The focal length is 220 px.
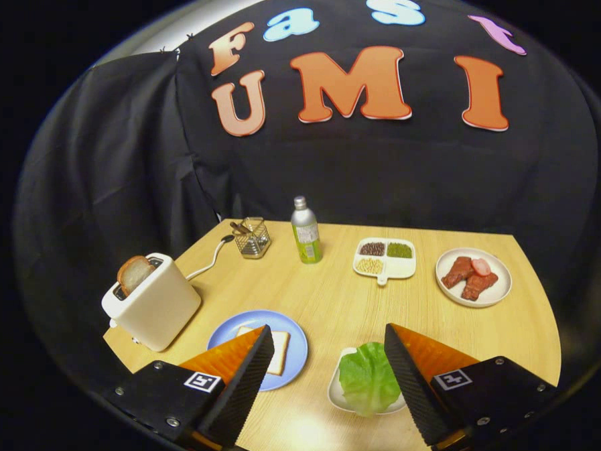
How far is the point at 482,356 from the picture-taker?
22.2 centimetres

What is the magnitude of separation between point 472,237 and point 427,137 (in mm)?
382

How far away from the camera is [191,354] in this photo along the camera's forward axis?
360 mm

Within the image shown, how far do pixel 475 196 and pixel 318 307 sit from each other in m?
0.596

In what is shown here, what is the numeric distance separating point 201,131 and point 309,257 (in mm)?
927

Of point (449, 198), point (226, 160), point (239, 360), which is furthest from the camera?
point (226, 160)

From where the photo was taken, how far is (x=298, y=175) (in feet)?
2.718

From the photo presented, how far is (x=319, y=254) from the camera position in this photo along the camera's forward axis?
58.5 centimetres

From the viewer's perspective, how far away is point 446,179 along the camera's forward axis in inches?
21.36

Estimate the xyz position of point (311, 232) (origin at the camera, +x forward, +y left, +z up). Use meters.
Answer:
(0.536, -0.026, -0.020)

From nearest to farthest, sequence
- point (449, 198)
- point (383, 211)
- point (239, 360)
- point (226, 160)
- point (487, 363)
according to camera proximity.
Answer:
point (487, 363) → point (239, 360) → point (449, 198) → point (383, 211) → point (226, 160)

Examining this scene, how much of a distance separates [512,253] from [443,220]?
11.08 inches

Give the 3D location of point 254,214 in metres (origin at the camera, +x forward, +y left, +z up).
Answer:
(1.145, 0.246, 0.067)

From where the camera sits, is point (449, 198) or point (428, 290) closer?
point (428, 290)

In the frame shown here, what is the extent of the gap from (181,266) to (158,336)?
0.381 meters

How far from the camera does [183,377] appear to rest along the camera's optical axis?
6.2cm

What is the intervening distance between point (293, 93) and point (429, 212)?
650 millimetres

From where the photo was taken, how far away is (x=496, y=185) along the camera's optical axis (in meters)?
0.457

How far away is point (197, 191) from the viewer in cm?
112.8

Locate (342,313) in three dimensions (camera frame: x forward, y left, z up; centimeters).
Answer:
(41.9, -8.3, -21.2)

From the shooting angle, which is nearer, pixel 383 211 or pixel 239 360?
pixel 239 360

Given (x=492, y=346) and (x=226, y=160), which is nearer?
(x=492, y=346)

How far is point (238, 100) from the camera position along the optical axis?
0.734 m
